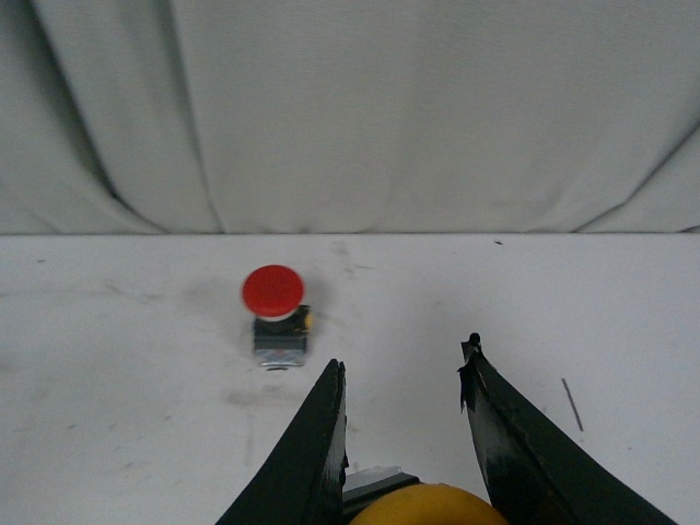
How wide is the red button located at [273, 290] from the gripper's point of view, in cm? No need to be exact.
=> 4cm
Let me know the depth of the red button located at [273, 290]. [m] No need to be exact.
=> 0.26m
